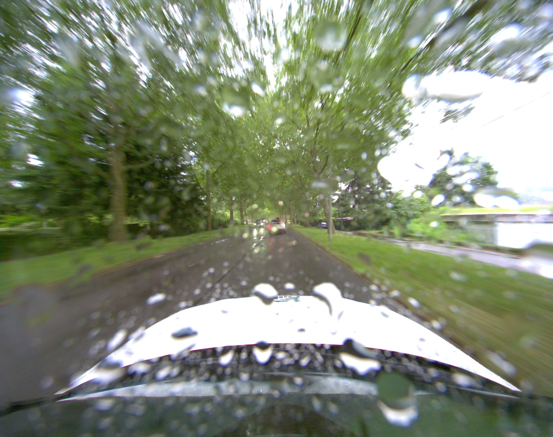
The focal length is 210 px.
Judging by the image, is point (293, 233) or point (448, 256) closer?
point (448, 256)

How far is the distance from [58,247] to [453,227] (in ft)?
102

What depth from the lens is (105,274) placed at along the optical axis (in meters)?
6.33

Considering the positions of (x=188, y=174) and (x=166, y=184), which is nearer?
(x=166, y=184)

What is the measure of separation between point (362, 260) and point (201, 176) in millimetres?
29315

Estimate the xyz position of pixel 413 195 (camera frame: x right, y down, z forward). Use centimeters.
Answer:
(2066, -338, 3210)

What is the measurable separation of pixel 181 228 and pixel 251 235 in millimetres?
16986

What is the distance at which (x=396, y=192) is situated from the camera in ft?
98.1

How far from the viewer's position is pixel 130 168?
1296 cm

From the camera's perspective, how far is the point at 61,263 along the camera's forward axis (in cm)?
689

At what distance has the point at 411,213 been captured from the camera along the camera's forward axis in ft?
94.1

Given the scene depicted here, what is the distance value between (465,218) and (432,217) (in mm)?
4582

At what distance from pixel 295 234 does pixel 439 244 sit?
1156cm

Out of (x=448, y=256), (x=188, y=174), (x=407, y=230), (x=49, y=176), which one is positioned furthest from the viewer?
(x=188, y=174)

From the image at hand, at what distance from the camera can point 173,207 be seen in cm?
2548

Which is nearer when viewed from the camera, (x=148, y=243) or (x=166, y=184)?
(x=148, y=243)

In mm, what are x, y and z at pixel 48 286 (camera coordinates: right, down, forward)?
(-5457, 1617, 4880)

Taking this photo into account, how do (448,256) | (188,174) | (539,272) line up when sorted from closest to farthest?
1. (539,272)
2. (448,256)
3. (188,174)

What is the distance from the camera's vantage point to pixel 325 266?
665 cm

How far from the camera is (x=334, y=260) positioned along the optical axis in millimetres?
7663

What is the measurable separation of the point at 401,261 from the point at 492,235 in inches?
599

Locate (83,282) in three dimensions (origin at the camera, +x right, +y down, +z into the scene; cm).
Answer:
(-532, 173, 559)

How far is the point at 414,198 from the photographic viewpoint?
28.6 meters
